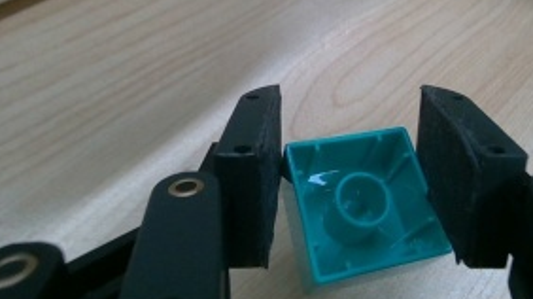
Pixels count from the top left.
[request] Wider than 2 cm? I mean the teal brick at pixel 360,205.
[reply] yes
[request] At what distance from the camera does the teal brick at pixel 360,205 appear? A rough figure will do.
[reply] 4 in
